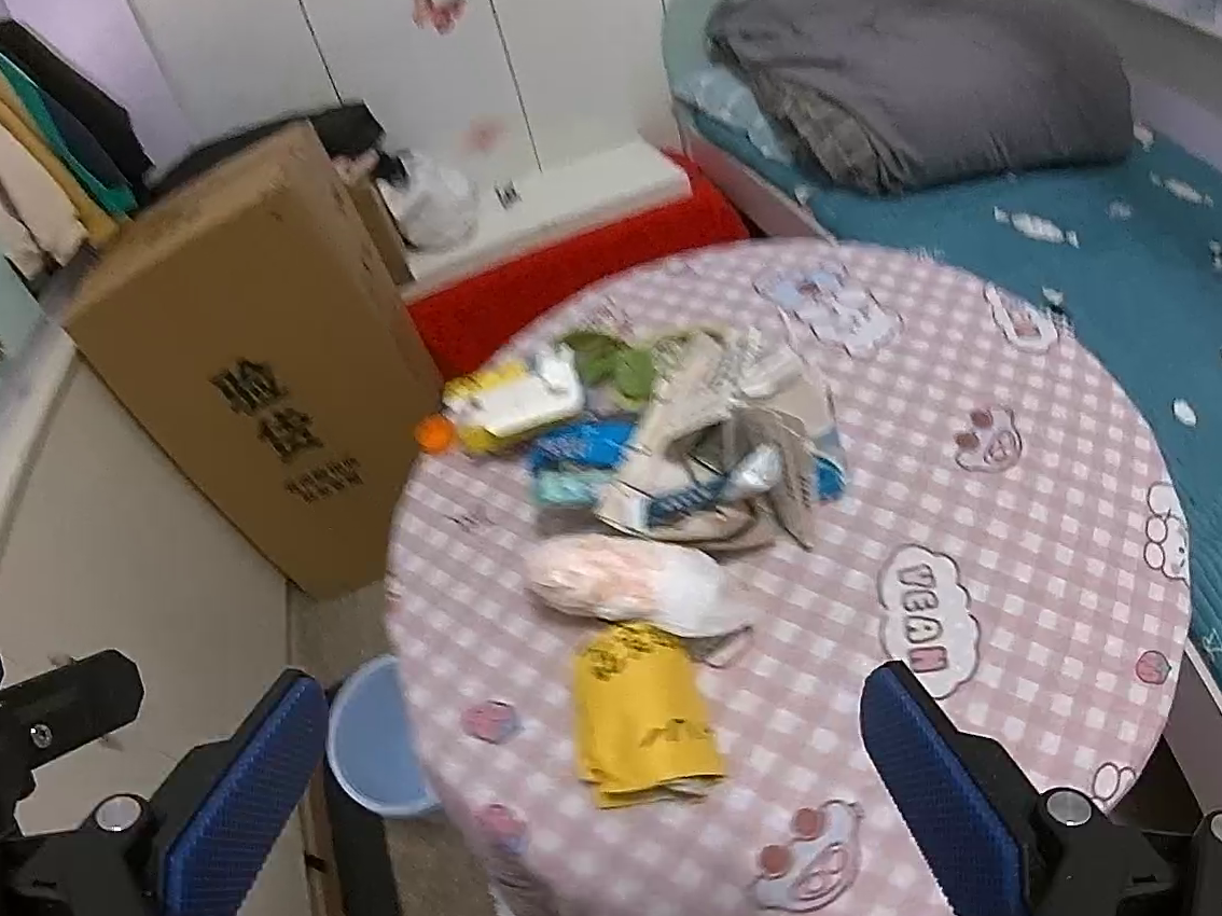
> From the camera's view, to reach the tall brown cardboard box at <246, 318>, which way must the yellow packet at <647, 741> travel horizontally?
left
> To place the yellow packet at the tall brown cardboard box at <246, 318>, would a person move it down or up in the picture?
up
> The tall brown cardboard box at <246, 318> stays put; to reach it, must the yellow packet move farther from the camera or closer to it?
farther
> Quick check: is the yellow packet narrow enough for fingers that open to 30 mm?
no
